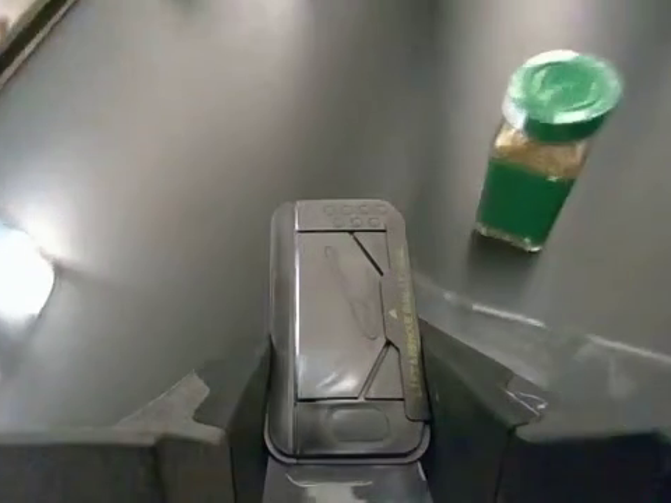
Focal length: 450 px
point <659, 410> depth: 238 millimetres.
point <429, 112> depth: 355 millimetres.
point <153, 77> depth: 430 millimetres.
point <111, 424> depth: 271 millimetres.
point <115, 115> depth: 411 millimetres.
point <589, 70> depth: 210 millimetres.
